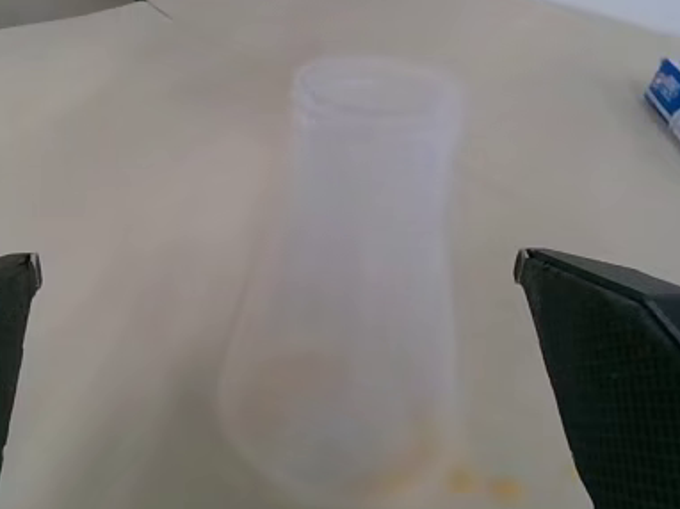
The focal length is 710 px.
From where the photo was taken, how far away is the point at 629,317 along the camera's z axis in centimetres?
8.0

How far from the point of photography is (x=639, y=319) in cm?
7.8

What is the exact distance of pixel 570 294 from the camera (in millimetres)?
93

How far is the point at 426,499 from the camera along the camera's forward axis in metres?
0.236

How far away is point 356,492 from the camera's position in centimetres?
23.6

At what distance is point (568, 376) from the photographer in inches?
3.68

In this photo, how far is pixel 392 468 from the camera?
0.807 feet

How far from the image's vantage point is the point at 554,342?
9.8cm

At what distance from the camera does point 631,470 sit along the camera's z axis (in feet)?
0.262
